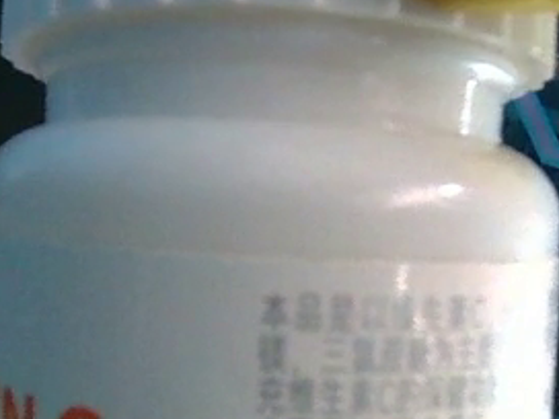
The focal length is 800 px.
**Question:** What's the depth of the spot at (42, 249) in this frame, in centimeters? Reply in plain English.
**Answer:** Its depth is about 5.1cm.

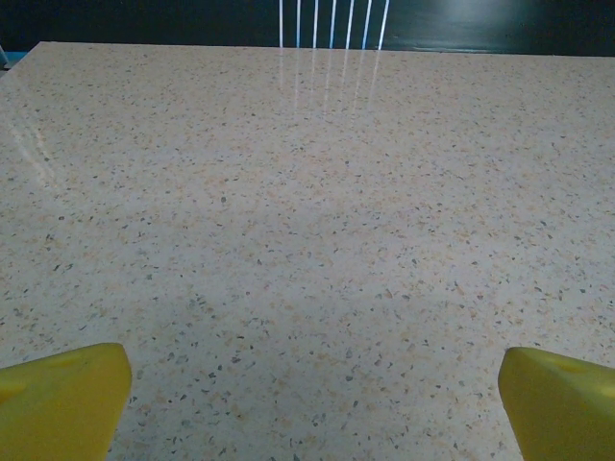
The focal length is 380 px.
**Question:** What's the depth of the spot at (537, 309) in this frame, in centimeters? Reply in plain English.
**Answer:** Its depth is about 20.1cm.

